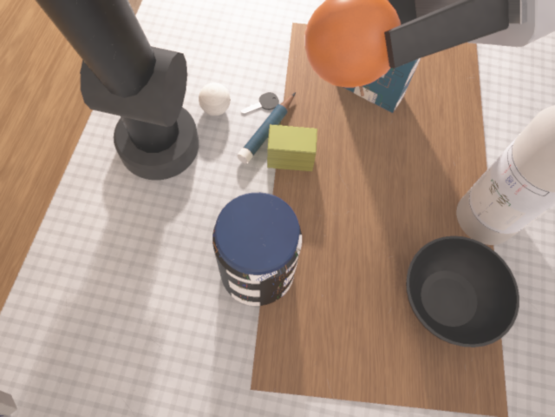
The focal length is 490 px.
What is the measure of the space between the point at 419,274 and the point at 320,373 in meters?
0.162

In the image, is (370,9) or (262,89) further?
(262,89)

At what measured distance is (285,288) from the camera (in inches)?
21.41

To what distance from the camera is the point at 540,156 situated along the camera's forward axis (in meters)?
0.446

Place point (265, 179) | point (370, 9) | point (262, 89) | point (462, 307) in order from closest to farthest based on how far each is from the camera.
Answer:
1. point (370, 9)
2. point (462, 307)
3. point (265, 179)
4. point (262, 89)

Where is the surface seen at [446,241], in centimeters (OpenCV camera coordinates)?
(19.5, 3.9, 56.4)

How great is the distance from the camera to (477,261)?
1.881ft

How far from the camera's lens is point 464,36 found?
317 mm

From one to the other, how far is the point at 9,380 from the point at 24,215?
1.452ft

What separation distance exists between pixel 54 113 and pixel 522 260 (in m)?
0.826

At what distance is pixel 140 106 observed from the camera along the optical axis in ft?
1.636

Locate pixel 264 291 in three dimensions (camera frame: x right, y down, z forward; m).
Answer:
(-0.014, 0.085, 0.502)

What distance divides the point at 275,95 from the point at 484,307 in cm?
38.5

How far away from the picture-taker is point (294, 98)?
0.686m

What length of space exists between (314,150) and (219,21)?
11.41 inches

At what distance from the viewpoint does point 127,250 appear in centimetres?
59.0

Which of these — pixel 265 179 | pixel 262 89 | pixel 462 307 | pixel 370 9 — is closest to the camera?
pixel 370 9

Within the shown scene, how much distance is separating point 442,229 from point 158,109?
372mm

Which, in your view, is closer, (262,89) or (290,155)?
(290,155)

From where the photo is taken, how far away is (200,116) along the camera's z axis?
671 millimetres

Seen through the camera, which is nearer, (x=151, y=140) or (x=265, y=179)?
(x=151, y=140)

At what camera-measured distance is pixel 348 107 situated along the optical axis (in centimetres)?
68.4

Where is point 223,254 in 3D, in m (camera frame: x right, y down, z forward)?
(-0.050, 0.042, 0.452)
